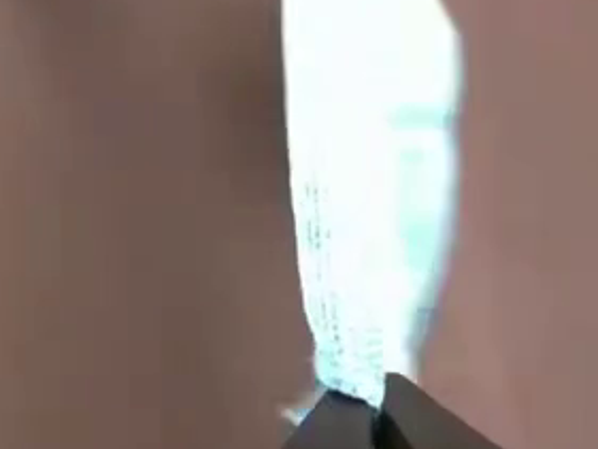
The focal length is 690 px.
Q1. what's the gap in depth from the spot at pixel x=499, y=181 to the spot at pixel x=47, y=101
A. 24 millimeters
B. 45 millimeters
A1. B

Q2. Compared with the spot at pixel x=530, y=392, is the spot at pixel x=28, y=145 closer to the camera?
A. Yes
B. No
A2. B

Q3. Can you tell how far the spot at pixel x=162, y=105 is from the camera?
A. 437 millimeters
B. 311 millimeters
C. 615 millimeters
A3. B

